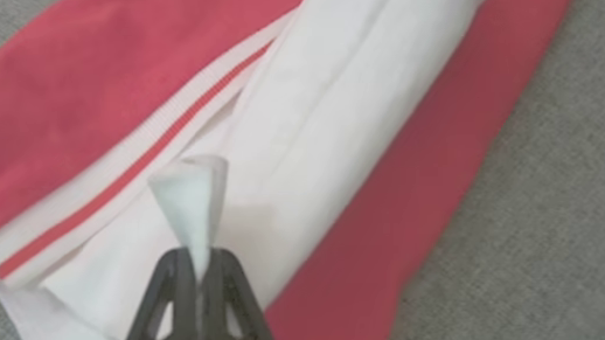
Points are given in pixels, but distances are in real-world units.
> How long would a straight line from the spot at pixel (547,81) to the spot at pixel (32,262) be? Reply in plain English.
The real-world distance between the spot at pixel (547,81) and the spot at pixel (32,262) is approximately 16.8 cm.
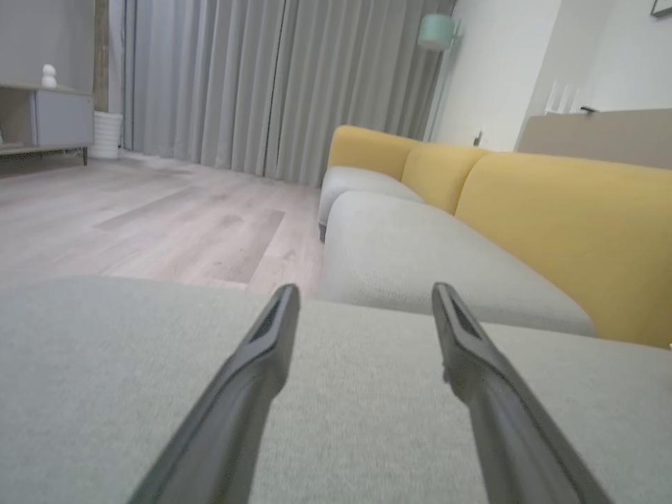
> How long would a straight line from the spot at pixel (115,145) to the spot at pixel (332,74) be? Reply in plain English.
The real-world distance between the spot at pixel (115,145) and the spot at pixel (332,74) is approximately 199.1 cm.
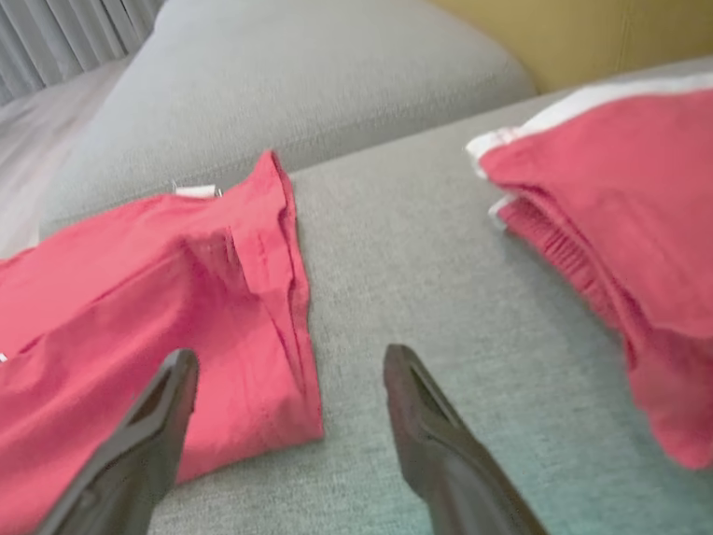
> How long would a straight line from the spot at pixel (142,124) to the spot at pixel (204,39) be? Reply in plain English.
The real-world distance between the spot at pixel (142,124) and the spot at pixel (204,39) is approximately 31.5 cm.
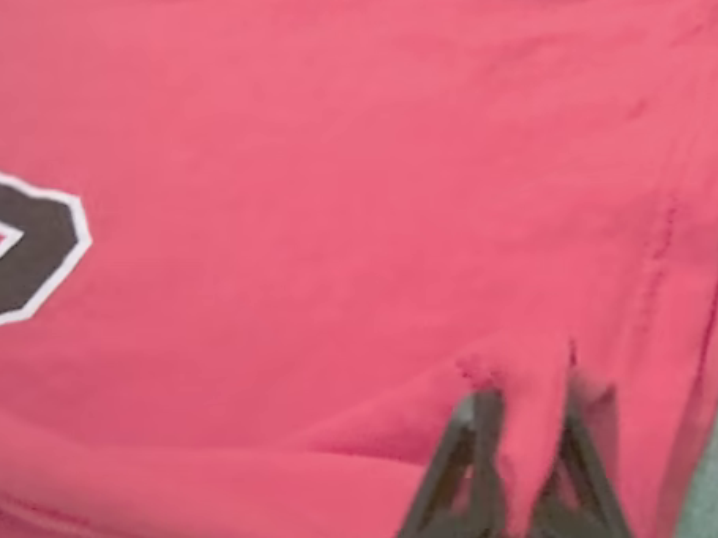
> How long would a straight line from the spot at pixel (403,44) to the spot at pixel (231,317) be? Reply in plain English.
The real-world distance between the spot at pixel (403,44) and the spot at pixel (231,317) is approximately 9.4 cm.
